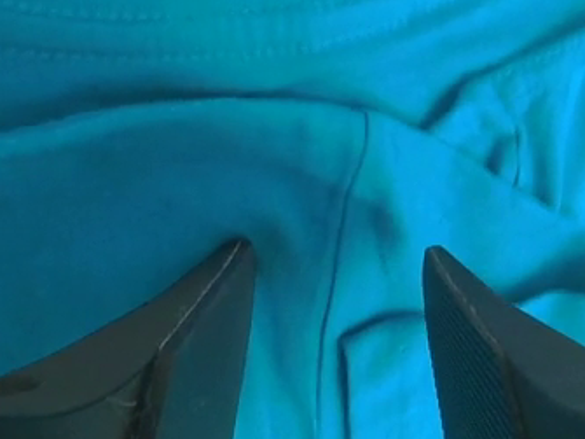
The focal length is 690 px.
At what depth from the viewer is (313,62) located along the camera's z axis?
0.139 m

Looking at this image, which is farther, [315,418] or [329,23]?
[315,418]

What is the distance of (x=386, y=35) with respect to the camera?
14.5 centimetres

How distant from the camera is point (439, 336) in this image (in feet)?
0.393

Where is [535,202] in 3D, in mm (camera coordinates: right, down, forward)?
(67, -5, 184)

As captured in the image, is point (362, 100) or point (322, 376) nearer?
point (362, 100)

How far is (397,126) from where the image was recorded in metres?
0.155

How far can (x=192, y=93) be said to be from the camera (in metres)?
0.133

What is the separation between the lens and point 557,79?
0.563 feet

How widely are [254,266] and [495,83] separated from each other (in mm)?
74

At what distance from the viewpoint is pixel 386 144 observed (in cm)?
15.5

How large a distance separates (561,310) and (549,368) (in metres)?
0.139

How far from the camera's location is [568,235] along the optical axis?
0.196m

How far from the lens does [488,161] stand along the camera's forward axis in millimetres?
172

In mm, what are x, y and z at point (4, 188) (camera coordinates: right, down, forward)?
(-51, -6, 125)

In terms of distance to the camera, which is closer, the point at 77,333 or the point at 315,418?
the point at 77,333

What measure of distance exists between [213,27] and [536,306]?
0.428 feet

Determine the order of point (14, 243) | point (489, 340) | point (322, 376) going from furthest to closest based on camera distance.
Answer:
point (322, 376) > point (14, 243) > point (489, 340)

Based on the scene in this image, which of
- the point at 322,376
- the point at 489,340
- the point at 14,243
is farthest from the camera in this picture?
the point at 322,376

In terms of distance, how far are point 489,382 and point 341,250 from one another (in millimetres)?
82

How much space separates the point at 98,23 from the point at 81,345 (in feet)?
0.188

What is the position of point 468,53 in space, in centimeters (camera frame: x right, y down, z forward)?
(4.2, -3.9, 15.8)

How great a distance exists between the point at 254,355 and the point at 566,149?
3.93 inches
